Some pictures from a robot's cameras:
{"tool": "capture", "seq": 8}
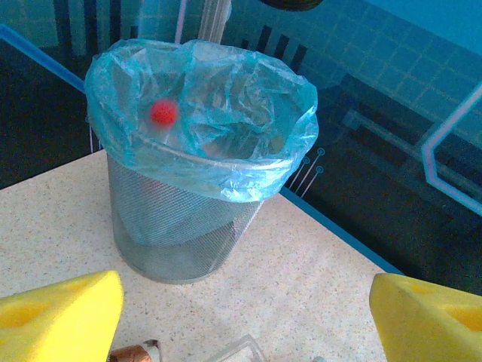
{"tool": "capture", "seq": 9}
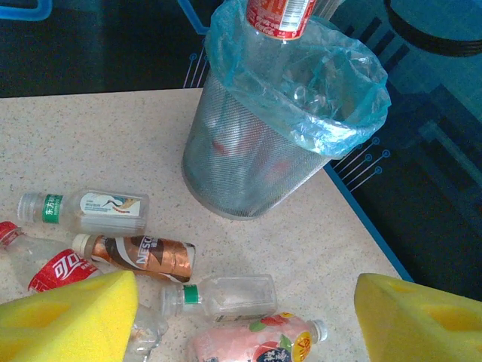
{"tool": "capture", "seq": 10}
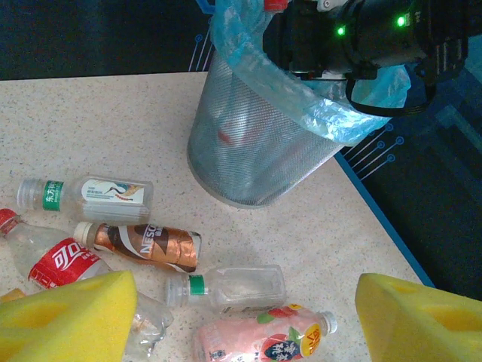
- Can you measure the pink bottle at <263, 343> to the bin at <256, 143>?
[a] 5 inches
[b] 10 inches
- [b]
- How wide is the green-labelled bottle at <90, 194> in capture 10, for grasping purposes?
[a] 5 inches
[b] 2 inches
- [b]
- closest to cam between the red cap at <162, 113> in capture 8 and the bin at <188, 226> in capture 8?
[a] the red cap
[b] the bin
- [b]
